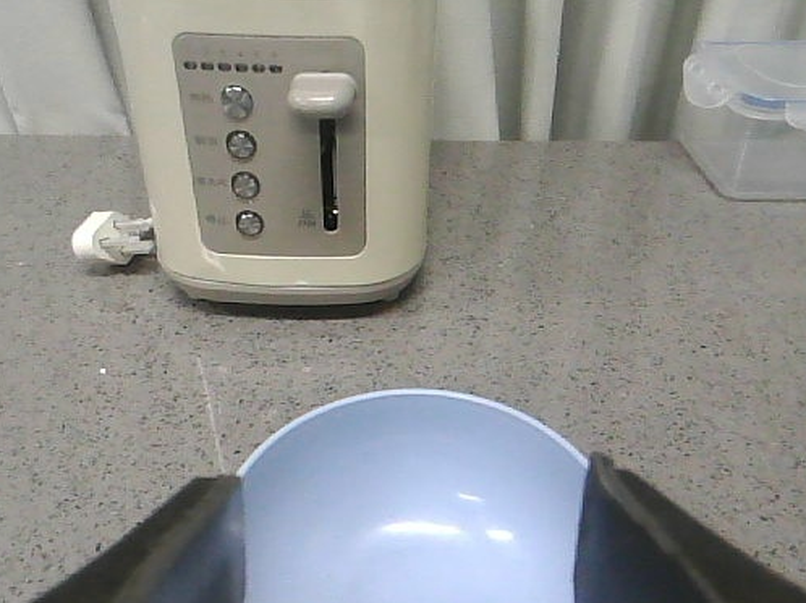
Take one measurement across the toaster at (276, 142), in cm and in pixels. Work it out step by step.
Actual size ≈ 14.2 cm
Edge pixels: (136, 137), (428, 149)
Size in pixels = sqrt((428 - 136)^2 + (149 - 137)^2) = 292 px
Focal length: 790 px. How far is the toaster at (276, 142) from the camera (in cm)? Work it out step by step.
Depth = focal length * actual size / size in pixels = 790 * 14.2 / 292 = 38.4 cm
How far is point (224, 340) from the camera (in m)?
0.426
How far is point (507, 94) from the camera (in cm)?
63.7
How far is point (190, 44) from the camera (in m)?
0.346
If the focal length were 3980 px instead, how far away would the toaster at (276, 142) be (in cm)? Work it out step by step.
Depth = focal length * actual size / size in pixels = 3980 * 14.2 / 292 = 193.5 cm
